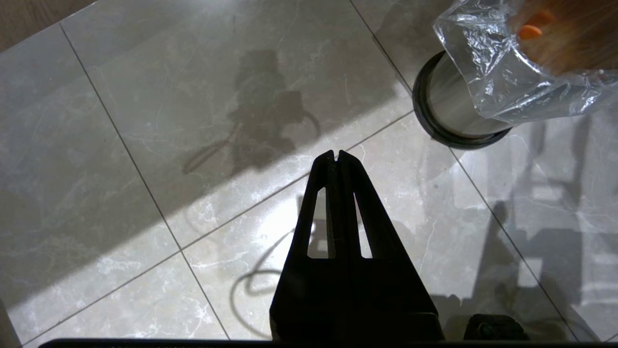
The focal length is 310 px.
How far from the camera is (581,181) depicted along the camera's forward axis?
2.199ft

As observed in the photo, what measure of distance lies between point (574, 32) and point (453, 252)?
43.5 cm

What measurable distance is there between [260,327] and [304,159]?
360mm

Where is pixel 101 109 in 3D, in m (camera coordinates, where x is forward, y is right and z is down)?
(0.703, -0.470, -0.156)

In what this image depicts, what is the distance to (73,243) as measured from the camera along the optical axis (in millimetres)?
671

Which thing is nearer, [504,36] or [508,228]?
[504,36]

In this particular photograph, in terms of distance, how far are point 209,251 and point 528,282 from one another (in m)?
0.669

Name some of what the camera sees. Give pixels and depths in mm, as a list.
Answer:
- trash bin (452, 109): 599 mm

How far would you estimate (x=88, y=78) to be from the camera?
714 mm

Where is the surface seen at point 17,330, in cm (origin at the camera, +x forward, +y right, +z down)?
(65.4, -61.1, 31.7)

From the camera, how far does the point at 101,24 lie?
73.2cm

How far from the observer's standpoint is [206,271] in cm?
65.6

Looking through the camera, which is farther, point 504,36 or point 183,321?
point 183,321

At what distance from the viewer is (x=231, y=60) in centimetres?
71.7

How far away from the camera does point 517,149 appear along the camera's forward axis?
26.79 inches

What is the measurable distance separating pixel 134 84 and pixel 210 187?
300 millimetres

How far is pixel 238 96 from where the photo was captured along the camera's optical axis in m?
0.705
